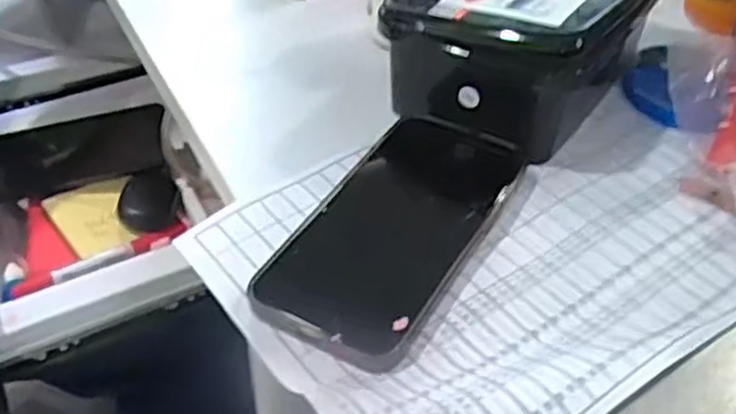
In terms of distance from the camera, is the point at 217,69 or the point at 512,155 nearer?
the point at 512,155

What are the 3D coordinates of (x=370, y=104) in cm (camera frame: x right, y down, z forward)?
(0.2, -6.5, 49.1)

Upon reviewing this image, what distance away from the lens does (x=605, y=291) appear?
1.225ft

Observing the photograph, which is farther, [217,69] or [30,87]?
[30,87]

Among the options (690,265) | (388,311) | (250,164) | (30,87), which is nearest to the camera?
(388,311)

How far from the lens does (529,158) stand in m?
0.428

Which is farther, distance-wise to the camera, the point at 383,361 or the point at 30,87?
the point at 30,87

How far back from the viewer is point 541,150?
437mm

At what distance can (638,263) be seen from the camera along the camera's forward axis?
1.261ft

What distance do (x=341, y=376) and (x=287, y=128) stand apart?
183 mm

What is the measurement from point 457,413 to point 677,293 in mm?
136

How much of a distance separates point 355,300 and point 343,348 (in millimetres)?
24

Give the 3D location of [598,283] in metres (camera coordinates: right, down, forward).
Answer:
(0.112, 0.037, 0.377)

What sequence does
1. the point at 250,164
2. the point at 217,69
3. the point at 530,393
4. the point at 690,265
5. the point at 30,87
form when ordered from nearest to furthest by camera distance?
the point at 530,393, the point at 690,265, the point at 250,164, the point at 217,69, the point at 30,87

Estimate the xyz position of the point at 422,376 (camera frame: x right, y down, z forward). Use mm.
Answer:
(23, 72, 332)

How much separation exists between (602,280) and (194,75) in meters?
0.288

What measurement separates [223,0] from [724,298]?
416mm

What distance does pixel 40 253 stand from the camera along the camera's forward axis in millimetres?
606

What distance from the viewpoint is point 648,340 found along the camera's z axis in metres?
0.337

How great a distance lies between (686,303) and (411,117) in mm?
187

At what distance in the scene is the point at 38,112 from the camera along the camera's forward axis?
0.727 meters

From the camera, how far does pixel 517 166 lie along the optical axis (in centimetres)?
42.0

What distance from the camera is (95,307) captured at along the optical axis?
0.560m
